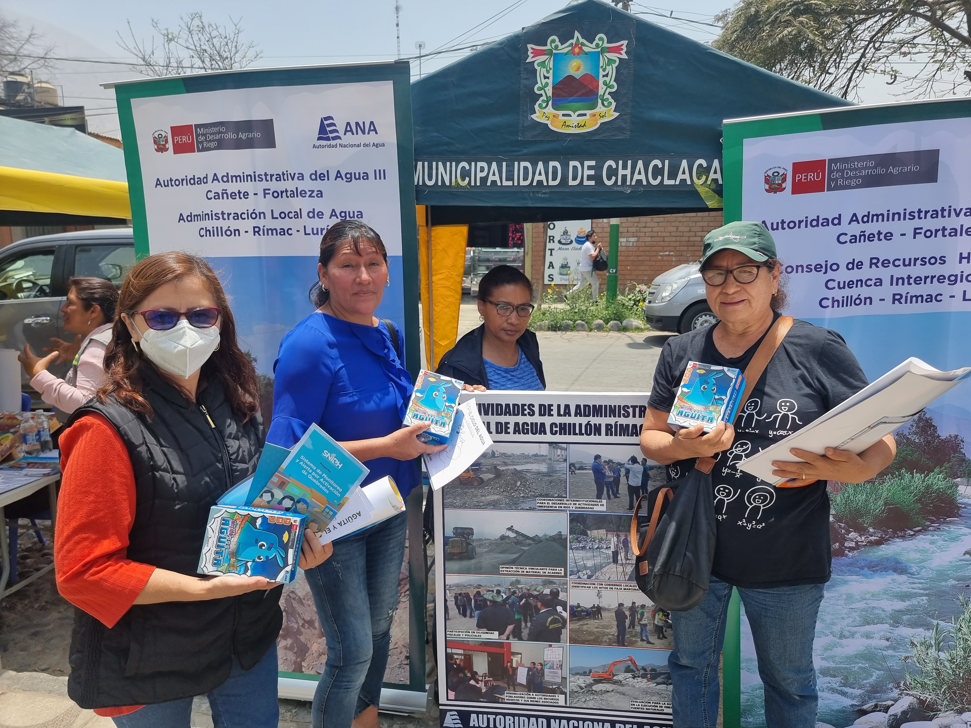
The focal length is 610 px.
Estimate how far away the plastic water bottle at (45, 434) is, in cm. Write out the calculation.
Edge pixels: (40, 409), (47, 453)
True size ≈ 28.1 cm
Apparent size = sqrt((47 - 40)^2 + (453 - 409)^2) = 45 px
Depth = focal length * true size / apparent size = 610 * 28.1 / 45 = 380.9 cm
